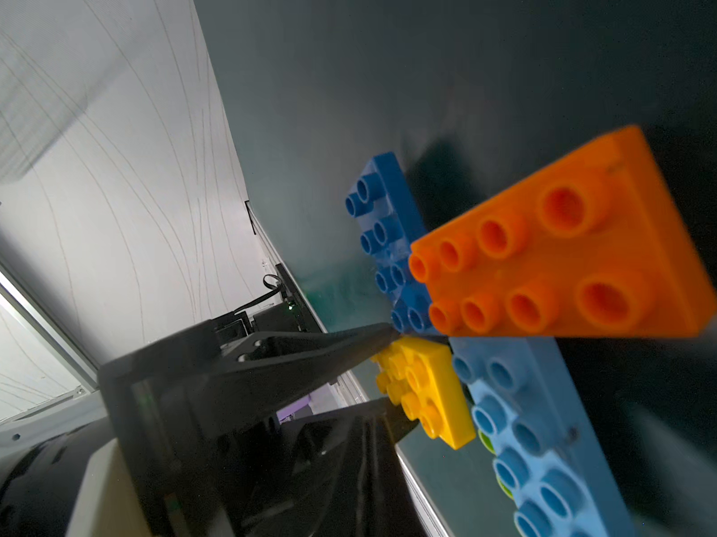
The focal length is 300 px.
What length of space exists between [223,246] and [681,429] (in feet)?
2.356

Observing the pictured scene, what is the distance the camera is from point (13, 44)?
1.281ft

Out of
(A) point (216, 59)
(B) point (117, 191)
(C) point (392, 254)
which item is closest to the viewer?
(C) point (392, 254)

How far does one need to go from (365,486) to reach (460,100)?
0.102 meters

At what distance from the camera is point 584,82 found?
65mm

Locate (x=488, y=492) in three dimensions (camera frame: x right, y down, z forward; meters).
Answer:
(0.064, 0.102, 0.149)

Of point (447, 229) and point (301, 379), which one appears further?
point (301, 379)

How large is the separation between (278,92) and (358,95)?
124mm

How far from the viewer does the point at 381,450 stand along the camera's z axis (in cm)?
8.0

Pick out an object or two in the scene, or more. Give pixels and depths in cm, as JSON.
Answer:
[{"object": "yellow brick", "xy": [427, 390], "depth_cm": 11.3}]

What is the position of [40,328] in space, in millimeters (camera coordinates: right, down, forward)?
(-613, 108, 574)

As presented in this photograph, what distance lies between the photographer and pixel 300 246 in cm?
32.9

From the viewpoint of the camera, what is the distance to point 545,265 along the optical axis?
6.4cm

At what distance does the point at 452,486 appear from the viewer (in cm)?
18.4

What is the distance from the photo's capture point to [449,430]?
108mm

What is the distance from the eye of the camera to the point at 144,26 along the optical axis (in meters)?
0.434

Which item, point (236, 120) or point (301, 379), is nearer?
point (301, 379)

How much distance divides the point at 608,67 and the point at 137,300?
815 mm
